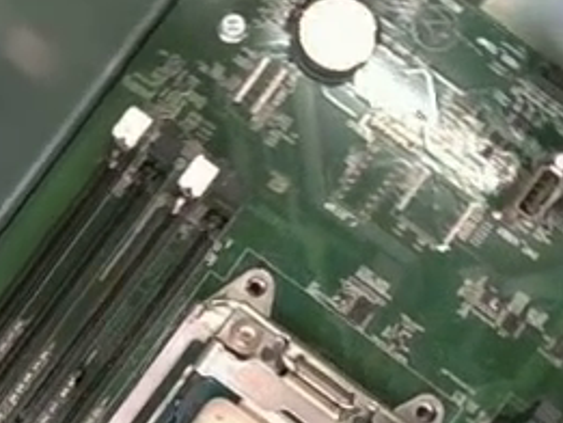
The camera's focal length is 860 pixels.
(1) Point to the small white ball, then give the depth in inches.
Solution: This photo doesn't show any small white ball.
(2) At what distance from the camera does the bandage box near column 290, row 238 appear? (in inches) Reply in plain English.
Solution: I'd need a view that shows the bandage box, and this one doesn't.
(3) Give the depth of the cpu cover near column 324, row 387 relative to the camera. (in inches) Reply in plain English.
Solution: The z-distance from the camera to the cpu cover near column 324, row 387 is 9 in.
